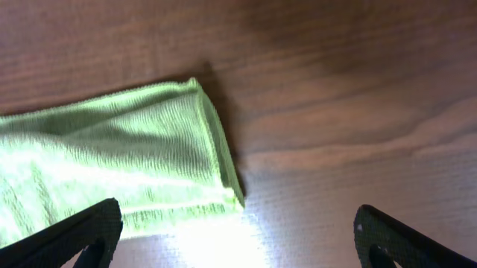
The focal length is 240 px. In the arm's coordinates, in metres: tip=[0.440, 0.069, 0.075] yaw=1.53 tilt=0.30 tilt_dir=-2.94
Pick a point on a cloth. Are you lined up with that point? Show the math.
Cloth: at (130, 146)
Where the gripper would land: (245, 163)
Offset right in the picture ≈ -0.075 m
Offset up in the picture ≈ 0.017 m
Picture right, in the arm's axes = (cos(yaw), sin(yaw)) = (cos(1.53), sin(1.53)) = (0.041, 0.999)
Picture up, in the arm's axes = (-sin(yaw), cos(yaw)) = (-0.999, 0.041)
Move = offset right × picture right + offset up × picture up = -0.075 × (0.041, 0.999) + 0.017 × (-0.999, 0.041) = (-0.020, -0.074) m
New position = tip + move = (0.440, 0.069) + (-0.020, -0.074) = (0.420, -0.005) m
Length of the move = √((-0.020)² + (-0.074)²) = 0.077 m
Lined up (within 0.02 m)? 0.077 ≥ 0.02, so no
